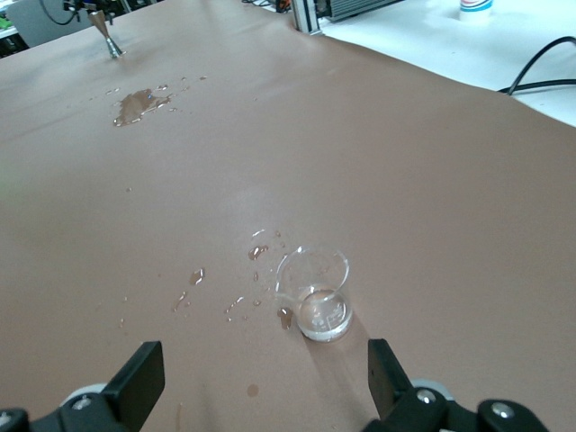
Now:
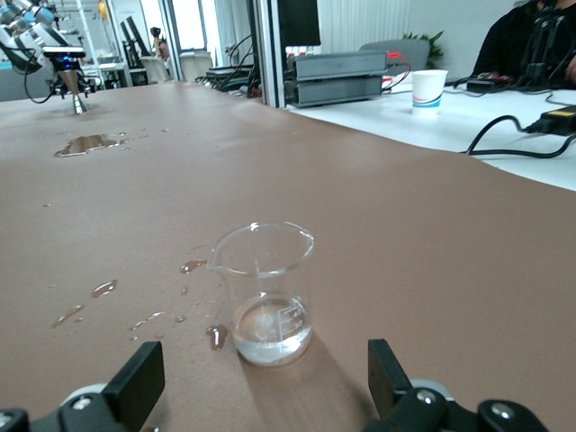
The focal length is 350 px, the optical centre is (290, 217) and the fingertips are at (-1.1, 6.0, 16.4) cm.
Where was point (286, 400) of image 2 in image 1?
[337, 367]
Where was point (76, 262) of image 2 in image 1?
[170, 251]
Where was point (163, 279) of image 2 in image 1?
[238, 266]
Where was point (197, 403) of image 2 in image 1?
[279, 369]
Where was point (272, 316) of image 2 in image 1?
[321, 309]
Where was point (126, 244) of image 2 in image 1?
[202, 230]
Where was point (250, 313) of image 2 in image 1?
[306, 301]
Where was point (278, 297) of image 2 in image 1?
[325, 287]
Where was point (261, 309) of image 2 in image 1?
[313, 297]
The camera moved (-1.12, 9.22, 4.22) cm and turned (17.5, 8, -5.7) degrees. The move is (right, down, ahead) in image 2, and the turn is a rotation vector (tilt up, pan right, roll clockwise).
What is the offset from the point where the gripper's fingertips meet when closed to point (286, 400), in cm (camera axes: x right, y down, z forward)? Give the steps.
Same point in image 1: (337, 367)
Lens distortion: small
Without the rotation = (337, 367) rotated by (-17.5, -8, 5.7) degrees = (268, 519)
Disparity in y = 519 - 400 = 119 px
Pixels from centre = 519 - 217 = 302 px
Depth = (focal length · move down - pixels from centre · move ahead) / disparity = (350 · 9.22 - 302 · 4.22) / 119 = (3227 - 1274.44) / 119 = 1952.56 / 119 = 16.4 cm
Right of the camera = (x - centre x) · depth / focal length = (286 - 290) · 16.4 / 350 = -0.2 cm
Down from the camera = (y - centre y) · depth / focal length = (400 - 217) · 16.4 / 350 = 8.6 cm
Offset = (right, down, depth) - fingertips = (-0.2, 8.6, 16.4) - (-1.1, 6.0, 16.4) = (0.9, 2.6, 0.0) cm
Between the fingers? no
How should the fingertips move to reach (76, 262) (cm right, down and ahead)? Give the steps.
Same point in image 1: (170, 251)
Lens distortion: small
Without the rotation = (170, 251) rotated by (-17.5, -8, 5.7) degrees = (91, 355)
Disparity in y = 355 - 262 = 93 px
Pixels from centre = 355 - 217 = 138 px
Depth = (focal length · move down - pixels from centre · move ahead) / disparity = (350 · 9.22 - 138 · 4.22) / 93 = (3227 - 582.36) / 93 = 2644.64 / 93 = 28.4 cm
Right of the camera ≈ -17.5 cm
Down from the camera ≈ 3.7 cm
Offset = (right, down, depth) - fingertips = (-17.5, 3.7, 28.4) - (-1.1, 6.0, 16.4) = (-16.4, -2.3, 12.0) cm
Between the fingers? no
